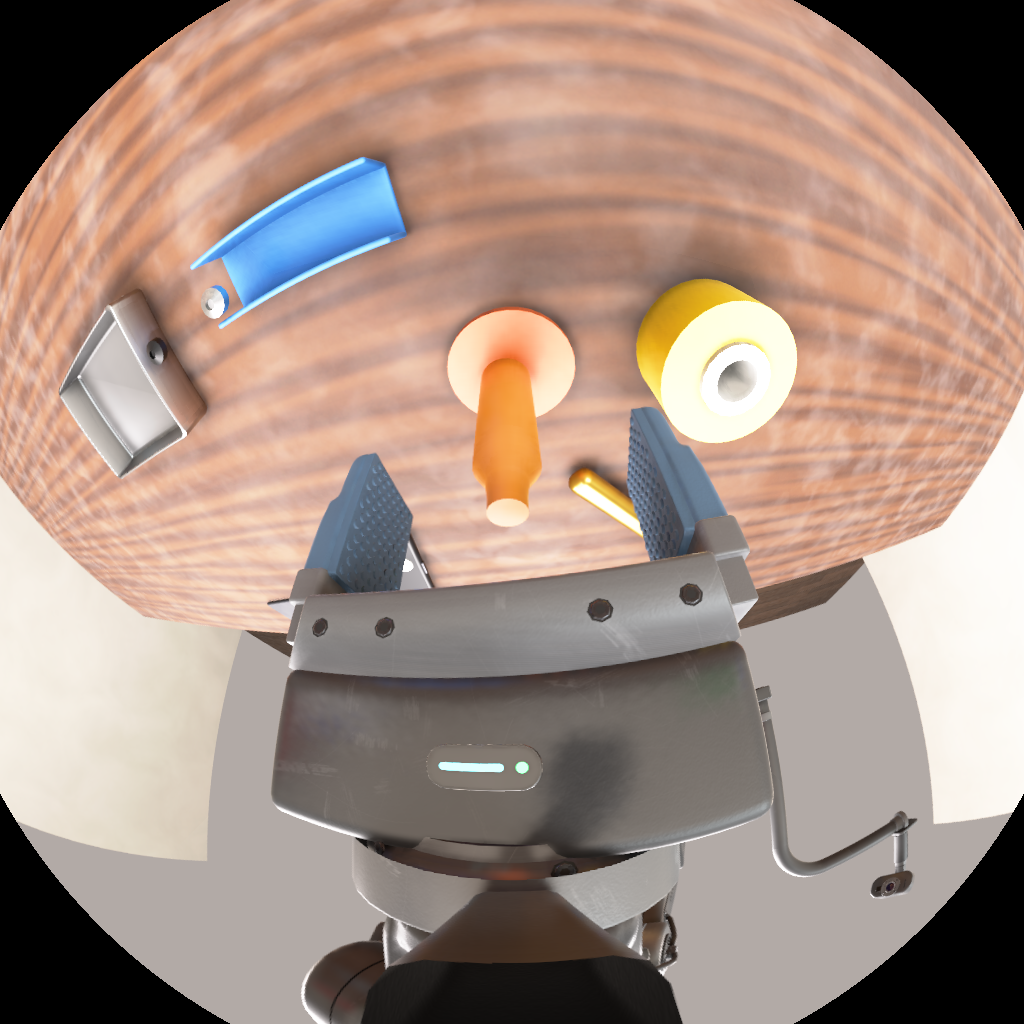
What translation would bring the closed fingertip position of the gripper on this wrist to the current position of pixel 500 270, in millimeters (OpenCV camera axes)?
(-4, -95, 6)

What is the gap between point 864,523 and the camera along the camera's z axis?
295mm

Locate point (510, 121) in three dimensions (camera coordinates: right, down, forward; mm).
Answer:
(-1, -160, 80)

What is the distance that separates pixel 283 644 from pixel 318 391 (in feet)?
12.413

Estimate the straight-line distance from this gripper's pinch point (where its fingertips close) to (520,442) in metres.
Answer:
0.013

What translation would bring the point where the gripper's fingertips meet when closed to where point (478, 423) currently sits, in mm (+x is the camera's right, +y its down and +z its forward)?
(-12, -19, 8)

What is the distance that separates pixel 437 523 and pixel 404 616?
0.209 metres

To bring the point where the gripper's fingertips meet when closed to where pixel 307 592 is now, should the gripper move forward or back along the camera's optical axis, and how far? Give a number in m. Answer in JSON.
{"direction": "back", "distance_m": 0.047}

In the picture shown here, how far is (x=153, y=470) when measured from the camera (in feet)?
0.686

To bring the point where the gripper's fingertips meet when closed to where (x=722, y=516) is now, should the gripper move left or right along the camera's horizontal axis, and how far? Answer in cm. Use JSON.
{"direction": "right", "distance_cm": 5.2}

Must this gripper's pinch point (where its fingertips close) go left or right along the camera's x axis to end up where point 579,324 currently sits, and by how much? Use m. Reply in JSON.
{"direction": "right", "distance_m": 0.035}

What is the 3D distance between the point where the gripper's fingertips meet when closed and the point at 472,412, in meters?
0.082

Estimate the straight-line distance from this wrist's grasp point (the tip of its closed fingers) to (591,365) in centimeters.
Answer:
8.9

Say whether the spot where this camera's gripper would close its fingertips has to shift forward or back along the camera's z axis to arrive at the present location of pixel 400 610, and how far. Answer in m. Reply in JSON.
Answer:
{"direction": "back", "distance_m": 0.061}

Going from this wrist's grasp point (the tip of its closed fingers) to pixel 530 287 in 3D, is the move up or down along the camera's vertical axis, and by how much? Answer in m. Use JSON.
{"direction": "up", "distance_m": 0.089}

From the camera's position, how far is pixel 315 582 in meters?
0.085

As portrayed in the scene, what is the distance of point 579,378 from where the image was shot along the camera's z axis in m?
0.181

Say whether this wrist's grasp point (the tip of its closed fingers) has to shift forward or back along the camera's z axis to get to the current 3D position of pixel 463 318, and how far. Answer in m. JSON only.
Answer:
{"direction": "forward", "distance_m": 0.024}

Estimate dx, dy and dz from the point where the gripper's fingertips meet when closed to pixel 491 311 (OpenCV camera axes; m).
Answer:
(-0.008, -0.079, 0.019)

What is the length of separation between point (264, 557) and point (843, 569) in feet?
11.905
